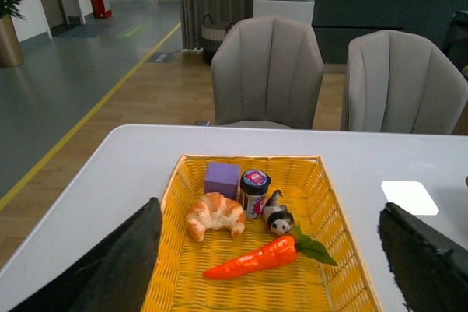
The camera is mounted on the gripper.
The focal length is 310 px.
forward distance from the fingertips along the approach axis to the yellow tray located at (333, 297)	18cm
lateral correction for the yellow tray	Right
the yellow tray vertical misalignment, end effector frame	32cm down
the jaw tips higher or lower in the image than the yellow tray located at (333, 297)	Higher
